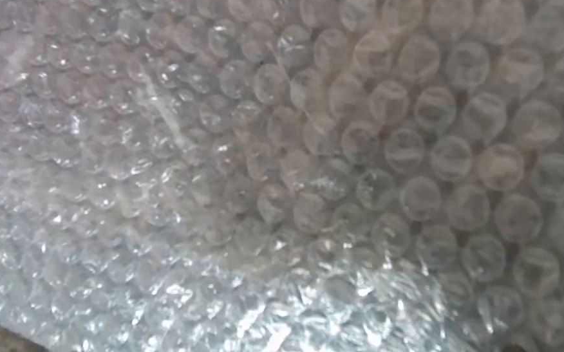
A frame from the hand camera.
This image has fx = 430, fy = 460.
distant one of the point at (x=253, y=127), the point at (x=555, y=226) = The point at (x=253, y=127)
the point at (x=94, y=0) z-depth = 12.6cm
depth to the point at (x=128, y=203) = 13.3cm
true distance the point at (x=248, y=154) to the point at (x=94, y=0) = 6.4cm
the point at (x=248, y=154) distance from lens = 11.7cm
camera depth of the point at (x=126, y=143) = 12.8cm
